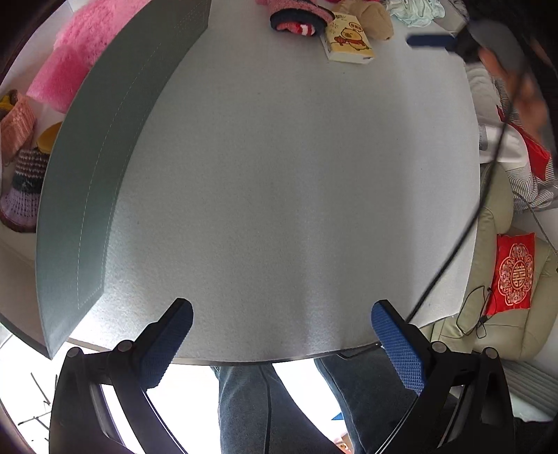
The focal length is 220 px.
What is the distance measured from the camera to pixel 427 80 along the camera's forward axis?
0.232m

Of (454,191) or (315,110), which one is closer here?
(315,110)

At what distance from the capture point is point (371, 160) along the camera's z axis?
0.214 meters

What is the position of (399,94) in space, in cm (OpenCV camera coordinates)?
(16.5, -19.8, 21.5)

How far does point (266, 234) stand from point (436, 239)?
0.278 metres

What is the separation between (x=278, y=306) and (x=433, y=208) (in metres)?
0.268

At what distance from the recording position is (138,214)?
15.2 cm

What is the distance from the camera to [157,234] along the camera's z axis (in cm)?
16.0

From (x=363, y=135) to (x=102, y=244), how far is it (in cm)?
27.8

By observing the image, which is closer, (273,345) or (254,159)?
(254,159)

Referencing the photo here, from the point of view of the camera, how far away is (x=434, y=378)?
0.045 metres

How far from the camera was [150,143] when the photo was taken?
5.69 inches

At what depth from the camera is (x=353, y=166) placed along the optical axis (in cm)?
20.8

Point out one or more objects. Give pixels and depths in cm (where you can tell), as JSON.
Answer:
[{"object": "wide grey felt table", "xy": [296, 182], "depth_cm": 19.1}, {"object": "grey-green storage box", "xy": [101, 175], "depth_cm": 10.1}, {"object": "fluffy pink plush", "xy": [70, 63]}]

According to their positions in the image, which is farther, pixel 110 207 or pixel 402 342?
pixel 110 207

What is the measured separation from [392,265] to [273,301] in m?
0.162

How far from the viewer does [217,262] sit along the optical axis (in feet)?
0.592

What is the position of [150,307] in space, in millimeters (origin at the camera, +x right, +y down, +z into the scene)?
(-121, 65, 166)
